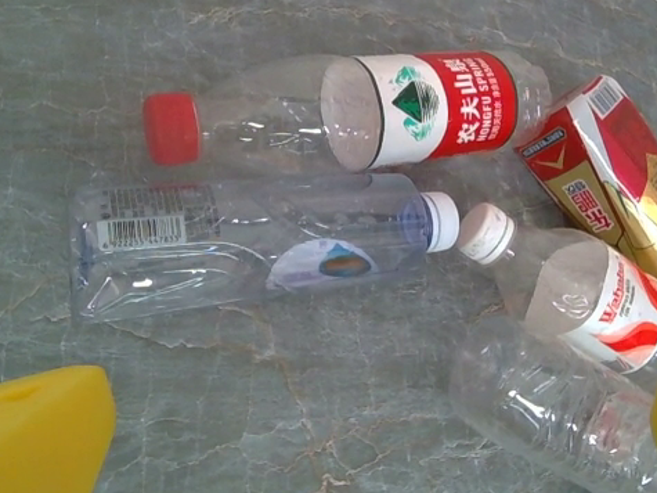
[request] To open up space between the gripper and the white cap at [487, 229], which way should the gripper move sideways?
[reply] Left.
[request] Robot gripper question: is the red cap at [170, 111] more than 40 cm from the fingertips in a straight line? Answer yes or no.
[reply] No.
[request] The white cap at [487, 229] doesn't move. Which direction in the frame, up or down, does the red cap at [170, 111] have to travel to reach it?
[reply] Down.
